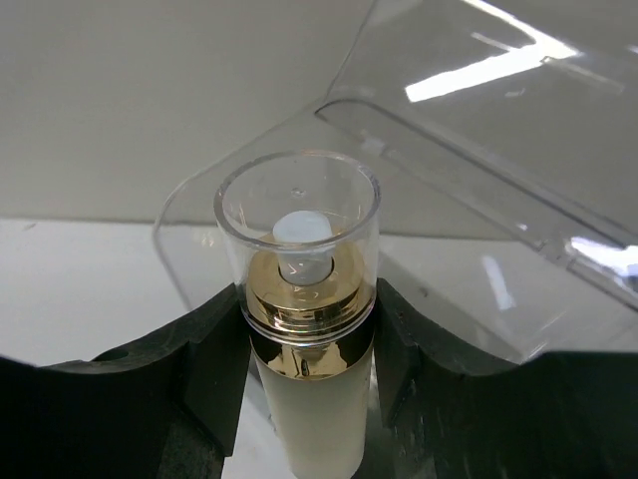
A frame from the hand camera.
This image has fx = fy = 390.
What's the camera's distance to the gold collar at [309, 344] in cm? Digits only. 11.4
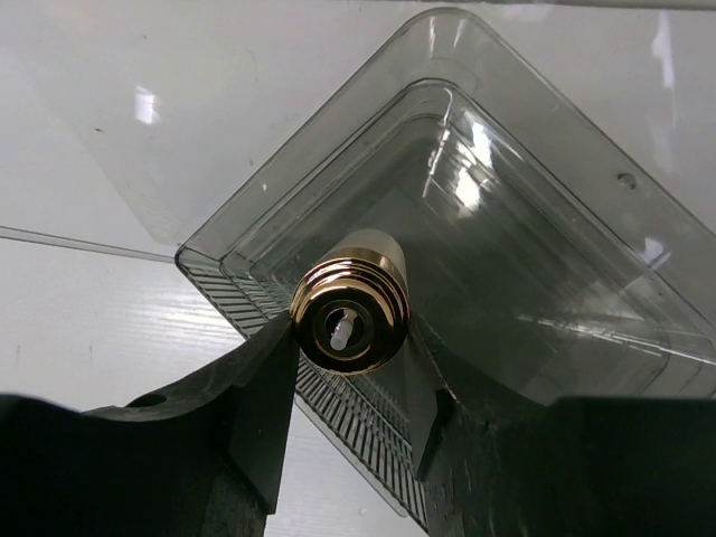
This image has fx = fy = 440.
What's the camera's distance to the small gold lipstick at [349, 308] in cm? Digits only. 13.4
